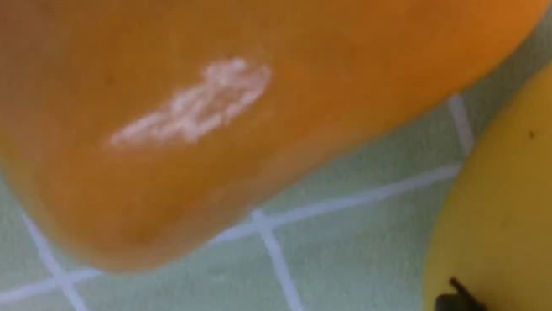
Input: What's the camera depth reading for the orange mango at pixel (247,38)?
Output: 0.098 meters
Input: What's the distance from my viewpoint to point (326,69)?
Output: 0.100 meters
Input: Need the farther of point (435,18) and point (377,202) from the camera.
Output: point (377,202)
Input: Give me the depth of point (80,156).
Output: 0.113 meters
Input: Point (237,34): less than 0.2 meters from camera?
Output: yes
